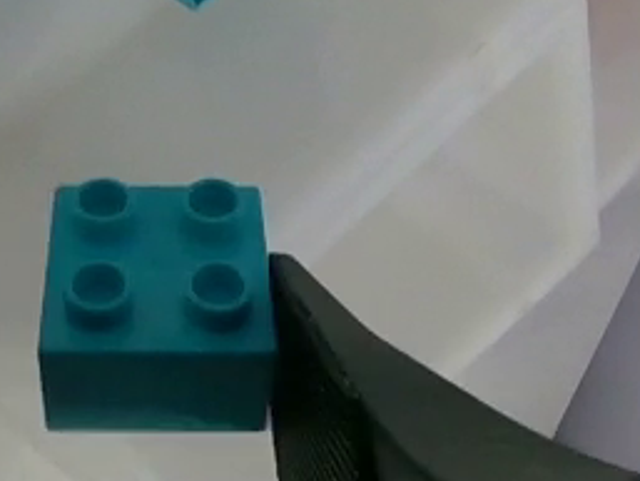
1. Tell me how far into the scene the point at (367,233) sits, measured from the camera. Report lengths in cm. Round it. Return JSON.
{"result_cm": 35}
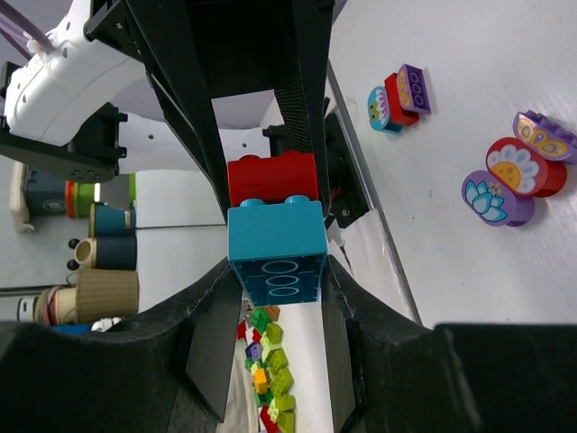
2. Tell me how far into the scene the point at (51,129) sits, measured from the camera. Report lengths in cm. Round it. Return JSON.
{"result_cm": 35}
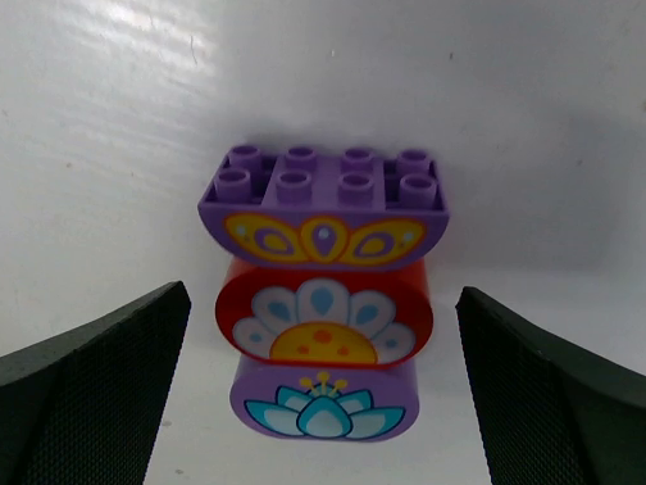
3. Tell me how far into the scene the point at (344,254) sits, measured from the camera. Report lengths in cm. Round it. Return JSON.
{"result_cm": 13}
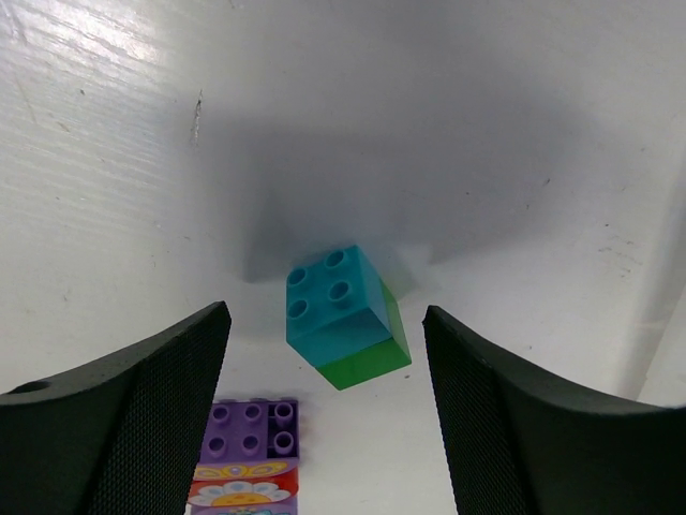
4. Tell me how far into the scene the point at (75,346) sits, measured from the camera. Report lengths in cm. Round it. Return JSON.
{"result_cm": 18}
